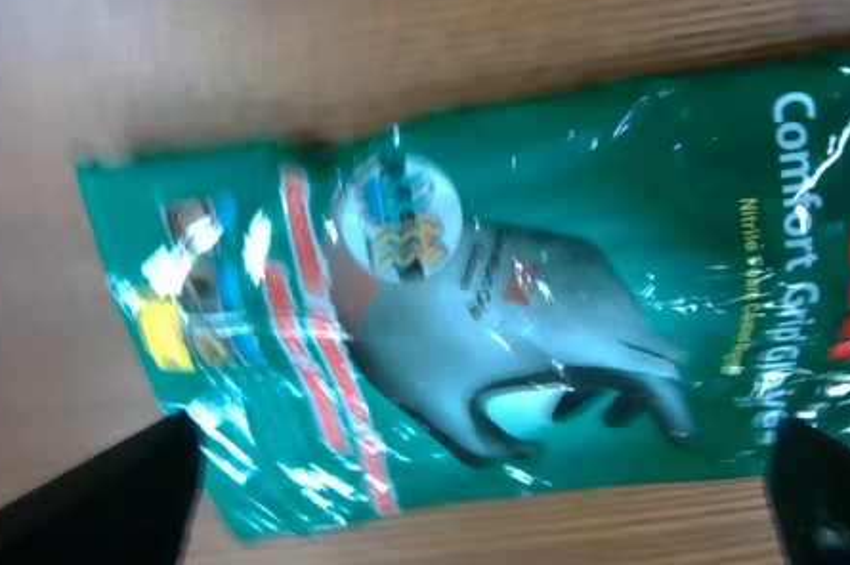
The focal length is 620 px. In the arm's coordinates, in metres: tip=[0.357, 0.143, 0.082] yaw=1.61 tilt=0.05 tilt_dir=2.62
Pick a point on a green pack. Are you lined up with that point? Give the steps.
Green pack: at (522, 298)
Where the gripper would land: (478, 253)
Error right in the picture ≈ 0.011 m
Error up in the picture ≈ -0.011 m
Picture right, in the arm's axes = (cos(yaw), sin(yaw)) = (cos(1.61), sin(1.61)) = (-0.039, 0.999)
Picture up, in the arm's axes = (-sin(yaw), cos(yaw)) = (-0.999, -0.039)
Move = error right × picture right + error up × picture up = 0.011 × (-0.039, 0.999) + (-0.011) × (-0.999, -0.039) = (0.011, 0.011) m
Target = tip + move = (0.357, 0.143) + (0.011, 0.011) = (0.368, 0.154) m
Length of the move = √(0.011² + 0.011²) = 0.016 m
Lined up (within 0.02 m)? 0.016 < 0.02, so yes
